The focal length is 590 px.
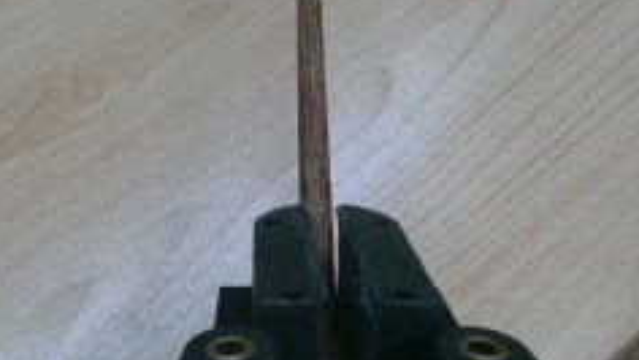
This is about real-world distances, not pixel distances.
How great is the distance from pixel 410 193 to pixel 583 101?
2.76 inches

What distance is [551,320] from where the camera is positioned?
16.4 centimetres

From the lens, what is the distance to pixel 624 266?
0.174 meters

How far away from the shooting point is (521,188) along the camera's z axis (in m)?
0.184

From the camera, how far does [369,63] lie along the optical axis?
20.3 centimetres

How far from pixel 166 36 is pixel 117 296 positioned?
9.3 centimetres

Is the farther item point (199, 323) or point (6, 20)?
point (6, 20)

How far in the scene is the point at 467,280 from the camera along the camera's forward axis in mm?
167

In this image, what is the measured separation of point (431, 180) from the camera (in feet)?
0.597

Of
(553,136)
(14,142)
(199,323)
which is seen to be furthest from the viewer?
(553,136)

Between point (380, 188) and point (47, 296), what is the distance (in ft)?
0.328

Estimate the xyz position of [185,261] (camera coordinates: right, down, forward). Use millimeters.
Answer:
(-38, 23, 161)

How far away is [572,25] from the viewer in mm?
220

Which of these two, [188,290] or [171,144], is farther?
[171,144]

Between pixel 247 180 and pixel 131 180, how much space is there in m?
0.035

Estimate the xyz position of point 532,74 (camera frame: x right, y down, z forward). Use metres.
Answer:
(0.070, -0.035, 0.207)

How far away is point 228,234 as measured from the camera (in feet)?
0.546

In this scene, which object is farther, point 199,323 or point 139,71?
point 139,71

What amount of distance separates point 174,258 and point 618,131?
0.476ft

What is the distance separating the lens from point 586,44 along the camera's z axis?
21.6 cm

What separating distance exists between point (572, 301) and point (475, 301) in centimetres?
2.7

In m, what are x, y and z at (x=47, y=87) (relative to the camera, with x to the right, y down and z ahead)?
(-0.088, -0.030, 0.185)

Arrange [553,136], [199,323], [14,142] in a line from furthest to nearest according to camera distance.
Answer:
1. [553,136]
2. [14,142]
3. [199,323]
